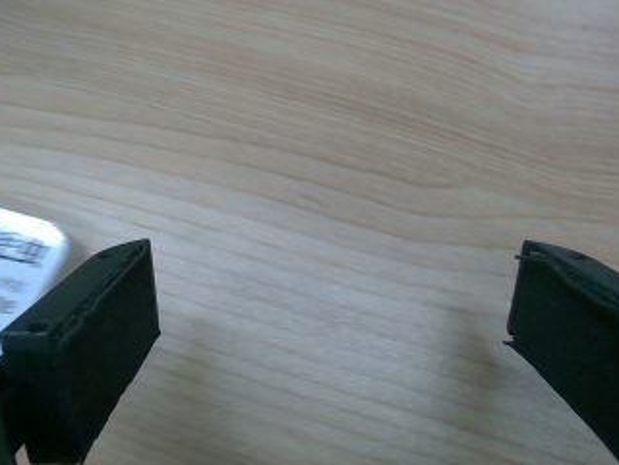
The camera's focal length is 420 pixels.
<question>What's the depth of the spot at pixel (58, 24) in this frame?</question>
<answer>16.1 centimeters</answer>
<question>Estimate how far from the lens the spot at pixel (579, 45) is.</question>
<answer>15.3 centimeters</answer>
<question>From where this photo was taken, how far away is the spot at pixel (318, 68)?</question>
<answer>15.0 centimeters</answer>
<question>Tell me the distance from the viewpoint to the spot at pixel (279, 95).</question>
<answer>14.5 centimeters</answer>
